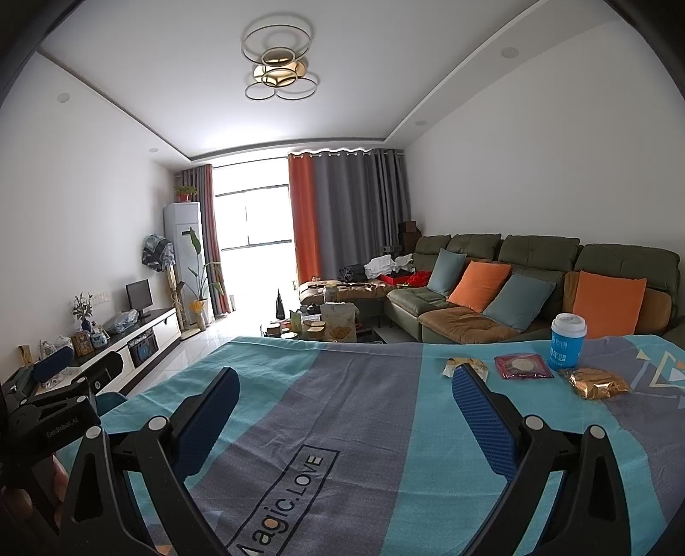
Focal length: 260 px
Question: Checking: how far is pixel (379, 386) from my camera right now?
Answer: 33.0 cm.

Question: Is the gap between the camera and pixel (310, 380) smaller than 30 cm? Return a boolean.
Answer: False

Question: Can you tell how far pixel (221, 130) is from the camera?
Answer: 238.1 cm.

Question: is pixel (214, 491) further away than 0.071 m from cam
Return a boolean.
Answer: True

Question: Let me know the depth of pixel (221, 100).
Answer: 173.7 cm.

